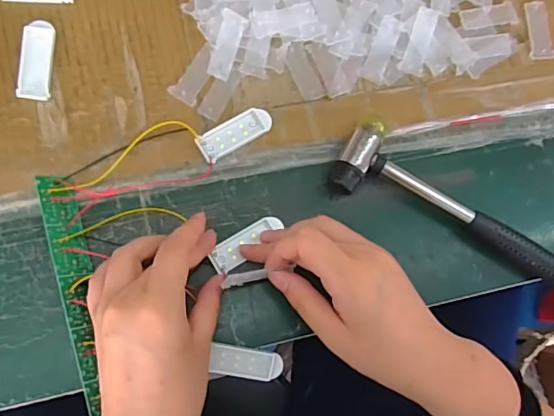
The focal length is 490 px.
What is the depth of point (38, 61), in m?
0.347
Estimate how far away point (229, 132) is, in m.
0.358
